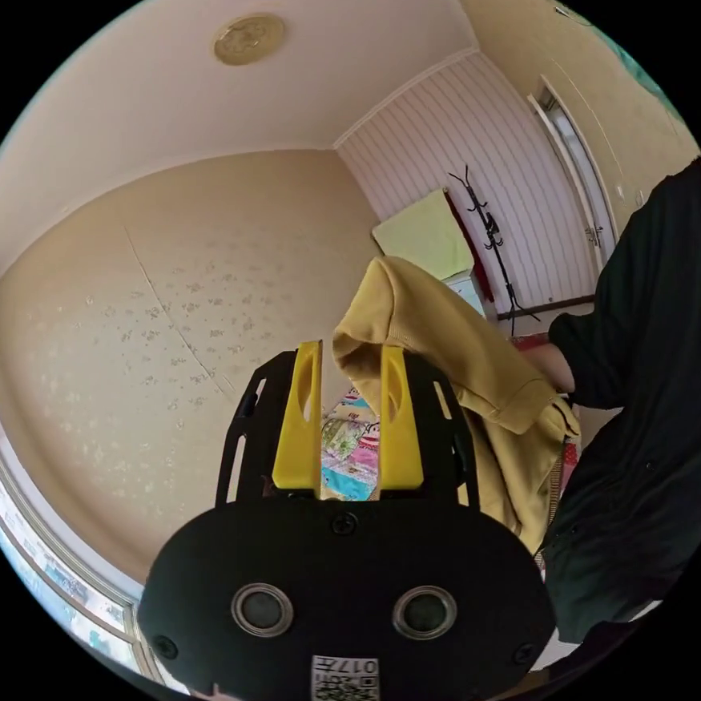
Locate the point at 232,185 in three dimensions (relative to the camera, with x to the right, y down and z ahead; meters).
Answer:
(-1.336, -1.839, 1.923)

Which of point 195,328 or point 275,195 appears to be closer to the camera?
point 195,328

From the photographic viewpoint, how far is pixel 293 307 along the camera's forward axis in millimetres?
2190

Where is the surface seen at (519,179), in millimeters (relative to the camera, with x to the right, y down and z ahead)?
(1974, -2004, 1711)

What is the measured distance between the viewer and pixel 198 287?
164.2cm

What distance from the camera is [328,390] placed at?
224.1 cm

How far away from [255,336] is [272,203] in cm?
163.2

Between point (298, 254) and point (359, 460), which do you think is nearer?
point (359, 460)

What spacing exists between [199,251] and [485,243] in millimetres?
3245

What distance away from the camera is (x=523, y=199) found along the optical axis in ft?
5.940

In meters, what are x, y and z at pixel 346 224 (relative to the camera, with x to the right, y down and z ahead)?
(-0.064, -1.757, 2.870)

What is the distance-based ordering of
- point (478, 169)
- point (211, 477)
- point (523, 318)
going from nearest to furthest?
point (211, 477) < point (478, 169) < point (523, 318)

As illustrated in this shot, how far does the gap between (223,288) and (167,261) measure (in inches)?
23.29

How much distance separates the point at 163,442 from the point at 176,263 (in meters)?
1.460

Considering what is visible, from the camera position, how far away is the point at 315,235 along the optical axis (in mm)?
2518

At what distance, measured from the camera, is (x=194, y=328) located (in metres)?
1.583

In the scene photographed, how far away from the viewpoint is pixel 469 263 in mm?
2472

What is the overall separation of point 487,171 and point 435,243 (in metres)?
1.195

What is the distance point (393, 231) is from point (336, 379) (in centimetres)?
216.4

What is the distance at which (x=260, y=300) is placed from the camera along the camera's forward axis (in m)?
1.990

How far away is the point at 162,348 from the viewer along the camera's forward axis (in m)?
1.396

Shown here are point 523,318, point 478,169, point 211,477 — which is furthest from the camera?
point 523,318
